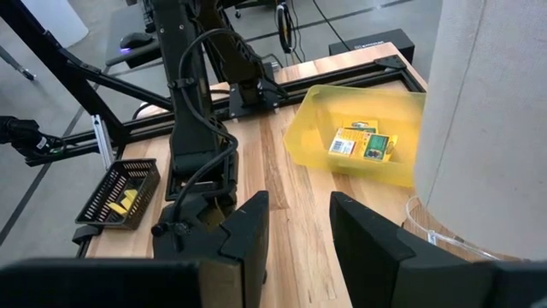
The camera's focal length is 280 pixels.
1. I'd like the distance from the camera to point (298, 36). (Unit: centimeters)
I'd estimate 264.7 cm.
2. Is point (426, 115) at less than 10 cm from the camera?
No
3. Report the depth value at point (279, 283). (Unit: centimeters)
It's 42.1 cm away.
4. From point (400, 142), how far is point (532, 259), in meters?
0.346 m or so.
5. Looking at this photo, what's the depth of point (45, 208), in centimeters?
Close to 181.9 cm.
